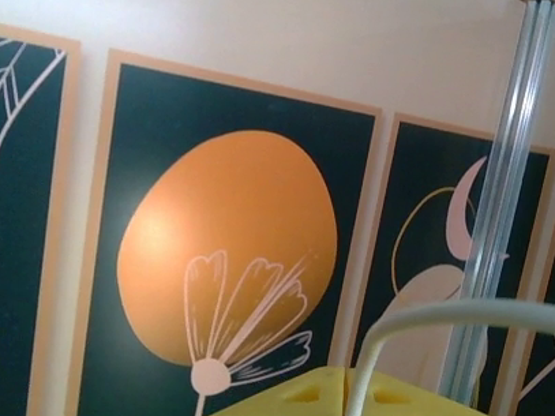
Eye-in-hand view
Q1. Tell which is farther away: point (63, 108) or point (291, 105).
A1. point (291, 105)

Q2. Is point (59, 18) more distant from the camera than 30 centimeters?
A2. Yes.

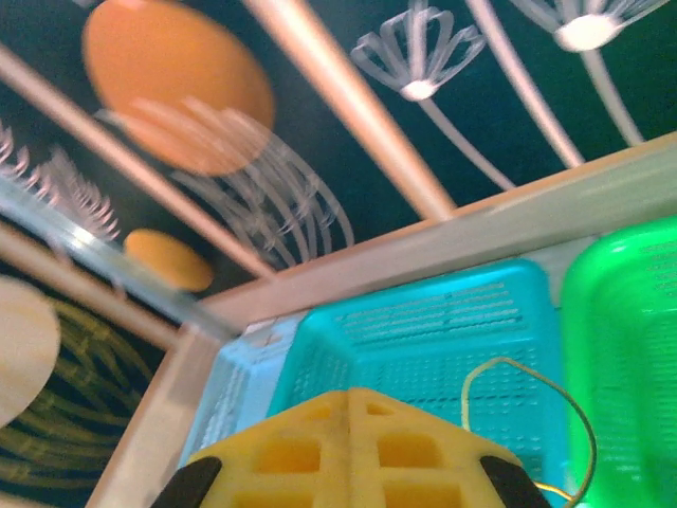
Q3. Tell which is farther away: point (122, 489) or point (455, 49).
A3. point (122, 489)

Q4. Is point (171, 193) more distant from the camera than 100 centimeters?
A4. No.

